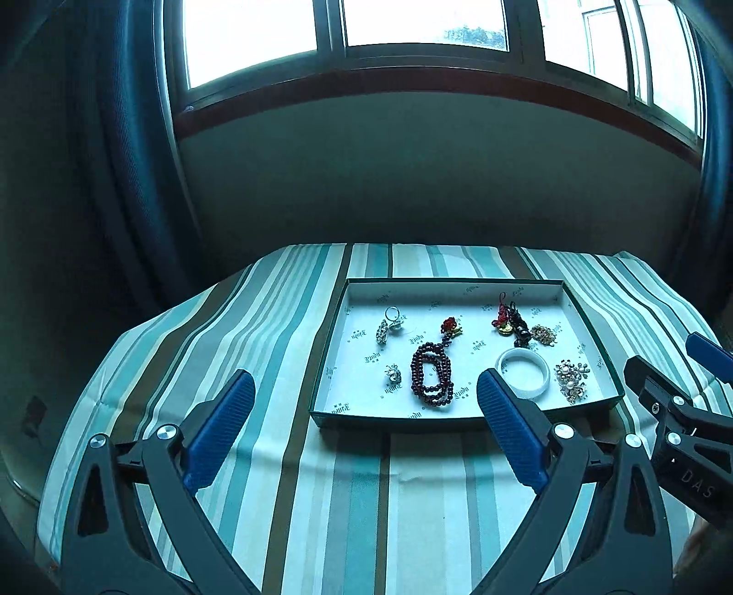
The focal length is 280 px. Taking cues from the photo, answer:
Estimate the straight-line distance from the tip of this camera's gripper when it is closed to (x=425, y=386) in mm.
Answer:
157

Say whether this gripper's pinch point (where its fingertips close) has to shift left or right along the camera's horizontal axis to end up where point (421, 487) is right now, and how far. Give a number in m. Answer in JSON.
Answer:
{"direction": "right", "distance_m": 0.047}

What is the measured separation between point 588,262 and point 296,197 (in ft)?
2.52

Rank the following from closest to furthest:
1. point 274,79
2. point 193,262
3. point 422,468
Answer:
point 422,468, point 274,79, point 193,262

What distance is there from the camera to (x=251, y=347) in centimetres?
35.2

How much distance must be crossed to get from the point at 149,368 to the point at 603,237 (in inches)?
48.39

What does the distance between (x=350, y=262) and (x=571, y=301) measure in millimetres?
390

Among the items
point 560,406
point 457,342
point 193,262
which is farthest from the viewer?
point 193,262

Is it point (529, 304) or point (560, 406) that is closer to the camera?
point (560, 406)

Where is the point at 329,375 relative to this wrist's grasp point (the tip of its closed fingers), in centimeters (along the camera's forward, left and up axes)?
(16.8, 4.1, -4.9)

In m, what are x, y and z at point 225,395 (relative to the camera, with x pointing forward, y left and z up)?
(0.089, 0.051, -0.035)

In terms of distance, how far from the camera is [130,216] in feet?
1.71

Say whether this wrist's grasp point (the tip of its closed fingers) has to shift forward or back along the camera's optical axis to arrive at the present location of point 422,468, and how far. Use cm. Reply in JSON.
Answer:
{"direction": "forward", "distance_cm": 8.4}

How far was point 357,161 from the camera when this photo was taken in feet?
2.22

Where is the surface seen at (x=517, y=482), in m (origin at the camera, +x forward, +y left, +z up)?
(0.186, -0.134, -0.164)

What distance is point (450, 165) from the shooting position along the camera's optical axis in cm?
65.8

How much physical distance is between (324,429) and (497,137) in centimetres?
74.1

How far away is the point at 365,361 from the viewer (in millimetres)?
321

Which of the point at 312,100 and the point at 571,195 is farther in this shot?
the point at 571,195

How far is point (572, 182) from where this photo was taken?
61.5cm

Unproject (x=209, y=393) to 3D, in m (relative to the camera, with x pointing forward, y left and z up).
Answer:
(0.292, 0.192, -0.116)

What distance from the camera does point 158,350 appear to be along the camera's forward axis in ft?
1.16

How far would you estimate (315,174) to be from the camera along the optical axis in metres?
0.71

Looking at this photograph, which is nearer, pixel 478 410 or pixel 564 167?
pixel 478 410

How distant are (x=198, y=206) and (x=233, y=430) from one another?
36.43 inches

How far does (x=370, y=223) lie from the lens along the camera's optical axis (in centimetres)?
78.3

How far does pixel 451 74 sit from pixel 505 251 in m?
0.45
